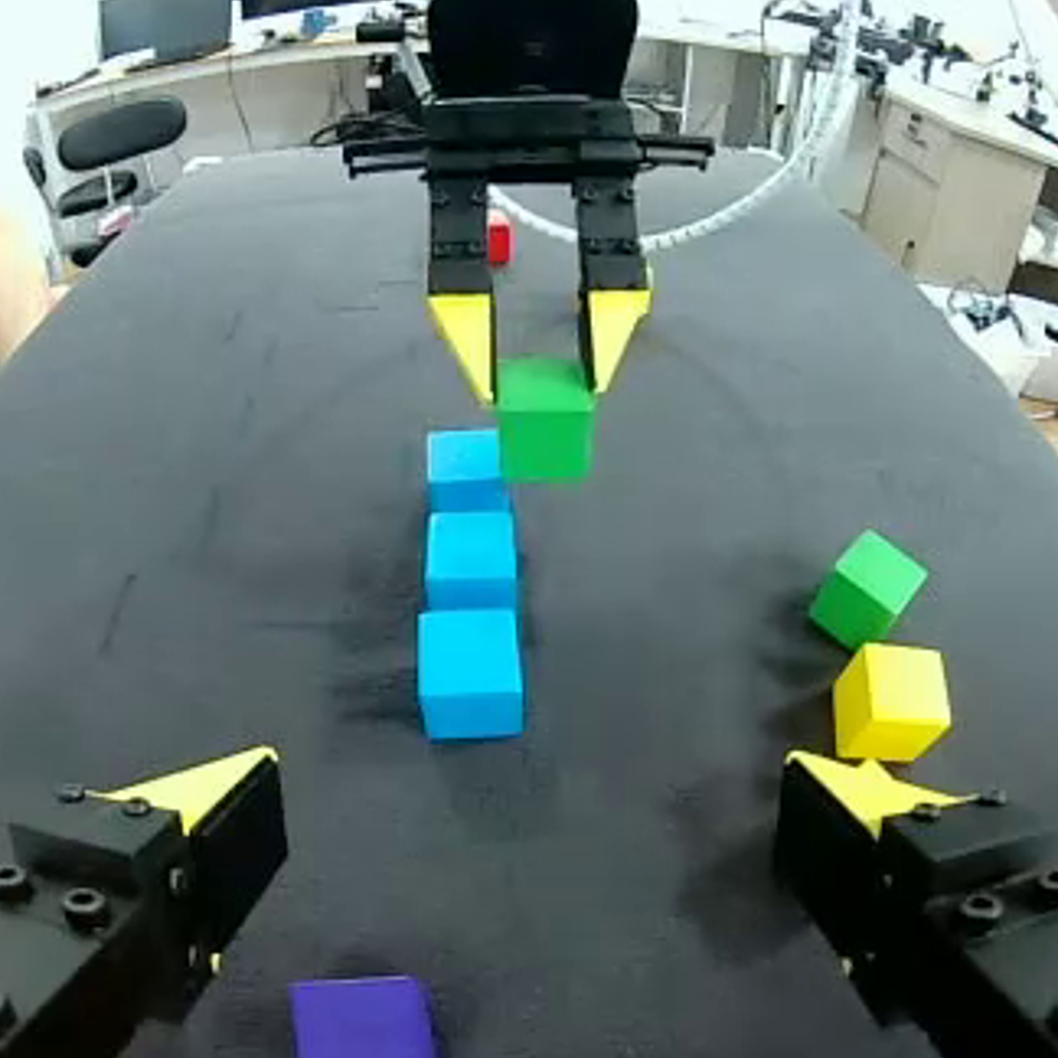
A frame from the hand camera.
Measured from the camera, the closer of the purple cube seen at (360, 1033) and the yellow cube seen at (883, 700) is the purple cube.
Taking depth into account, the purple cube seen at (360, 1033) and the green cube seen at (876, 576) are 22 cm apart.
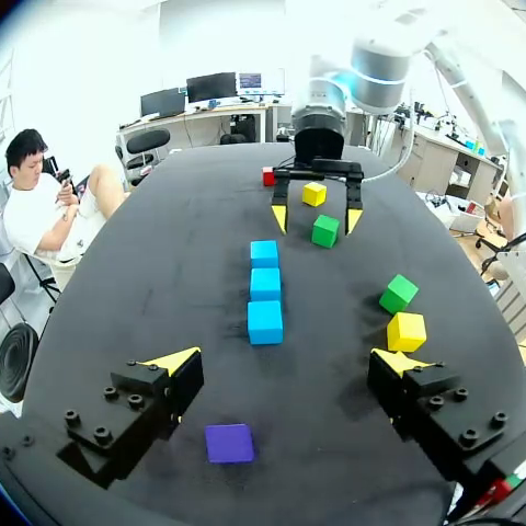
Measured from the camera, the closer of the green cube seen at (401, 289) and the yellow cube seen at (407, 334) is the yellow cube.
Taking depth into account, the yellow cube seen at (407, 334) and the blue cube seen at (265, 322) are 13 cm apart.
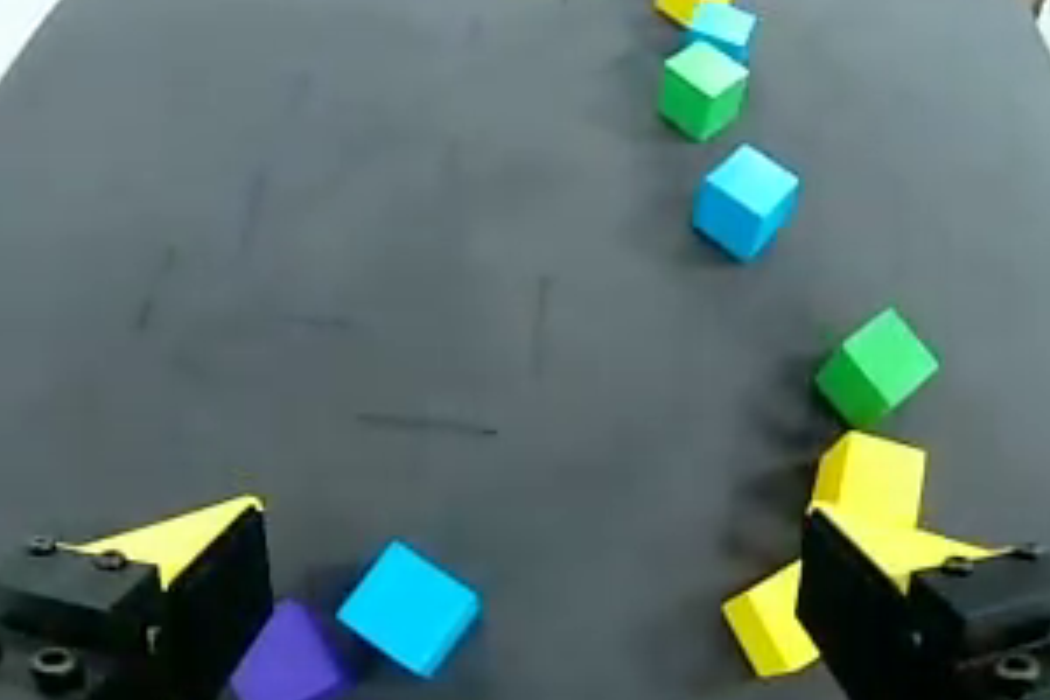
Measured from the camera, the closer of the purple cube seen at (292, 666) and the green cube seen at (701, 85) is the purple cube.
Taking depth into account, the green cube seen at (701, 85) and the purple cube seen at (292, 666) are 28 cm apart.
